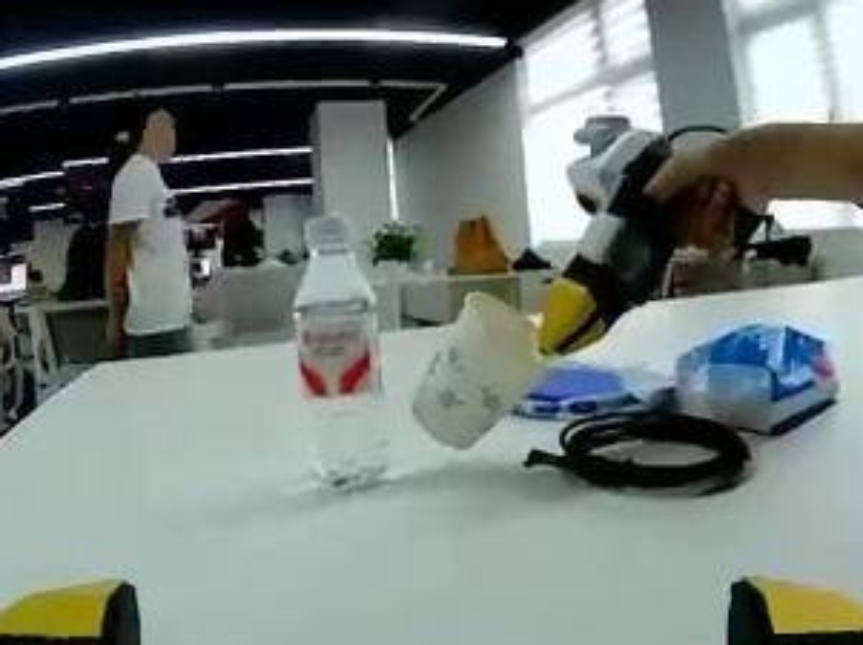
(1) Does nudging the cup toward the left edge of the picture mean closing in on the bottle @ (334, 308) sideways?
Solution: Yes
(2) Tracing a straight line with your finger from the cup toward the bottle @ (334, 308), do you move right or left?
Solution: Left
